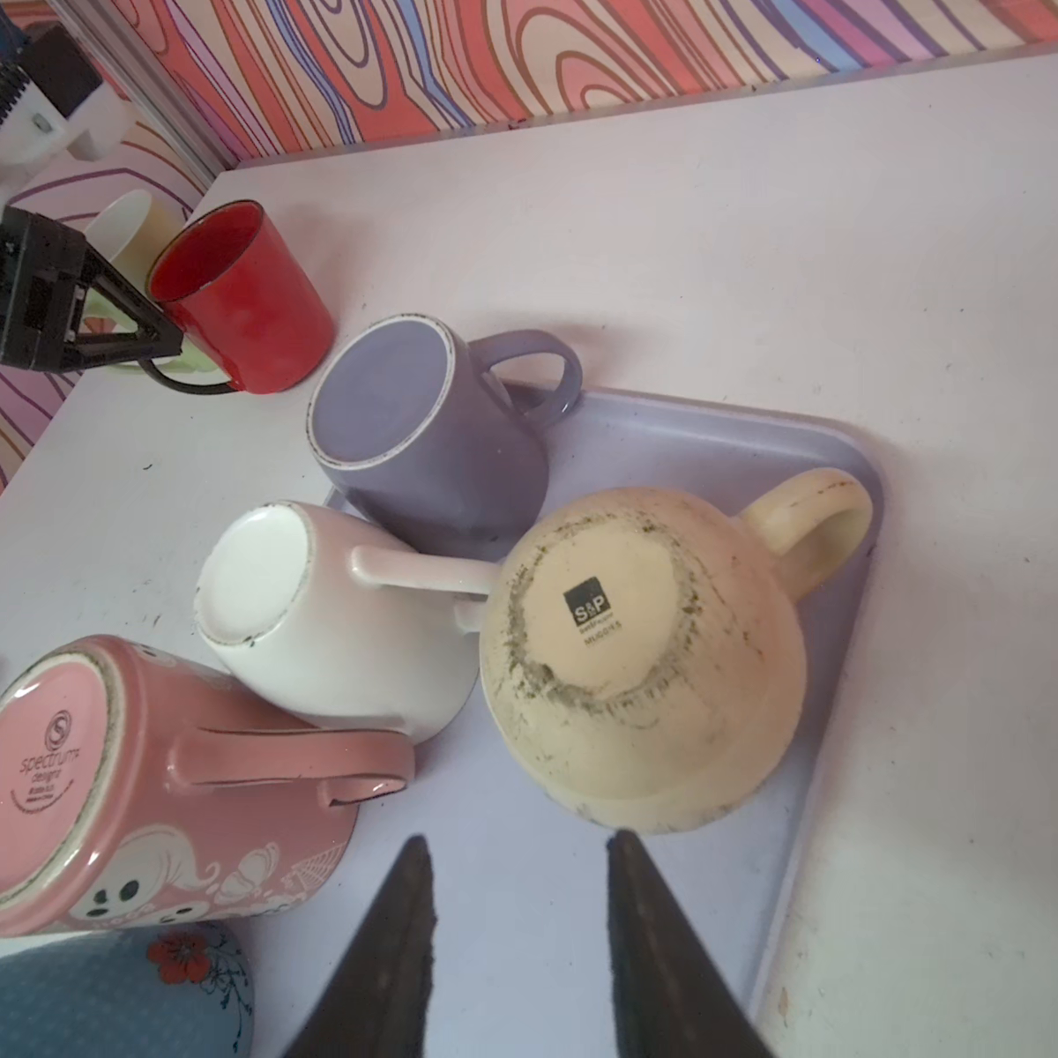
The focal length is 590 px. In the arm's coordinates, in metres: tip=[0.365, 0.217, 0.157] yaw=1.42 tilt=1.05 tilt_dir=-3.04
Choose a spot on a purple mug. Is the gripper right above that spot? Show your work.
Purple mug: at (422, 443)
Where the gripper would land: (664, 883)
Offset right in the picture ~ -0.057 m
Offset up in the picture ~ 0.135 m
Picture right, in the arm's axes = (cos(yaw), sin(yaw)) = (cos(1.42), sin(1.42)) = (0.150, 0.989)
Picture up, in the arm's axes = (-sin(yaw), cos(yaw)) = (-0.989, 0.150)
Move = offset right * picture right + offset up * picture up = -0.057 * (0.150, 0.989) + 0.135 * (-0.989, 0.150) = (-0.142, -0.036) m
New position = tip + move = (0.365, 0.217) + (-0.142, -0.036) = (0.223, 0.181) m
Distance to move = sqrt((-0.142)**2 + (-0.036)**2) = 0.146 m
Lined up (within 0.02 m)? 0.146 >= 0.02, so no
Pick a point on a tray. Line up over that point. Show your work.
Tray: at (522, 986)
Where the gripper would land: (664, 883)
Offset right in the picture ~ -0.054 m
Offset up in the picture ~ -0.029 m
Picture right, in the arm's axes = (cos(yaw), sin(yaw)) = (cos(1.42), sin(1.42)) = (0.150, 0.989)
Picture up, in the arm's axes = (-sin(yaw), cos(yaw)) = (-0.989, 0.150)
Move = offset right * picture right + offset up * picture up = -0.054 * (0.150, 0.989) + (-0.029) * (-0.989, 0.150) = (0.021, -0.058) m
New position = tip + move = (0.365, 0.217) + (0.021, -0.058) = (0.386, 0.159) m
Distance to move = sqrt(0.021**2 + (-0.058)**2) = 0.062 m
Lined up before the move (within 0.02 m)? 0.062 >= 0.02, so no
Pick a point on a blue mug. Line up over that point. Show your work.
Blue mug: at (116, 994)
Where the gripper would land: (664, 883)
Offset right in the picture ~ -0.187 m
Offset up in the picture ~ -0.032 m
Picture right, in the arm's axes = (cos(yaw), sin(yaw)) = (cos(1.42), sin(1.42)) = (0.150, 0.989)
Picture up, in the arm's axes = (-sin(yaw), cos(yaw)) = (-0.989, 0.150)
Move = offset right * picture right + offset up * picture up = -0.187 * (0.150, 0.989) + (-0.032) * (-0.989, 0.150) = (0.004, -0.190) m
New position = tip + move = (0.365, 0.217) + (0.004, -0.190) = (0.369, 0.027) m
Distance to move = sqrt(0.004**2 + (-0.190)**2) = 0.190 m
Lined up before the move (within 0.02 m)? 0.190 >= 0.02, so no
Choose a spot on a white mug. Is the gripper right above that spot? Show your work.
White mug: at (340, 619)
Where the gripper would land: (664, 883)
Offset right in the picture ~ -0.084 m
Offset up in the picture ~ 0.073 m
Picture right, in the arm's axes = (cos(yaw), sin(yaw)) = (cos(1.42), sin(1.42)) = (0.150, 0.989)
Picture up, in the arm's axes = (-sin(yaw), cos(yaw)) = (-0.989, 0.150)
Move = offset right * picture right + offset up * picture up = -0.084 * (0.150, 0.989) + 0.073 * (-0.989, 0.150) = (-0.085, -0.072) m
New position = tip + move = (0.365, 0.217) + (-0.085, -0.072) = (0.280, 0.145) m
Distance to move = sqrt((-0.085)**2 + (-0.072)**2) = 0.111 m
Lined up (within 0.02 m)? 0.111 >= 0.02, so no
